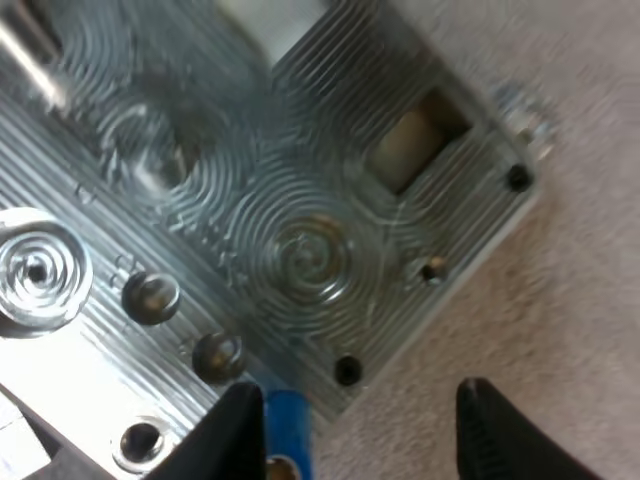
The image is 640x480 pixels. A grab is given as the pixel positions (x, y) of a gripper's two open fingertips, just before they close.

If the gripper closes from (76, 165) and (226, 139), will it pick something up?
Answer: Yes

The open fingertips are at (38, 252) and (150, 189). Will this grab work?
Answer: No

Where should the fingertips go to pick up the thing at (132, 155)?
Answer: [[96, 184], [209, 133]]

